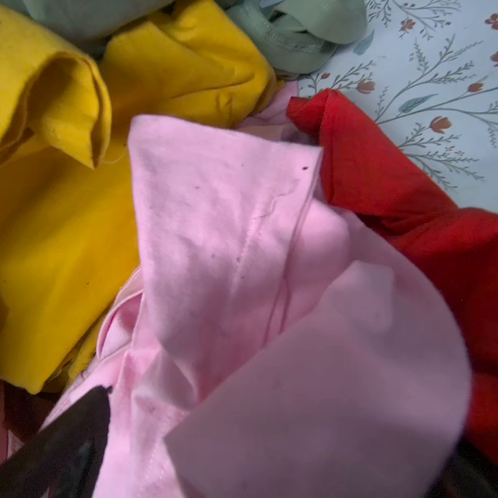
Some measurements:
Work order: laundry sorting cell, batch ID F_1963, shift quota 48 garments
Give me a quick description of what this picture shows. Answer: A close-up of a crumpled pile of pink, yellow, red and grey-green fabric on a pale floral surface, with dark gripper parts at the bottom edge.
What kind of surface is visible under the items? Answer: It's a pale surface printed with thin sprigs and small reddish flowers.
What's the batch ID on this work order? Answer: The batch ID is F_1963.
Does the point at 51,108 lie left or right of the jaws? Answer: left
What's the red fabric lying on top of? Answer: a floral-print surface
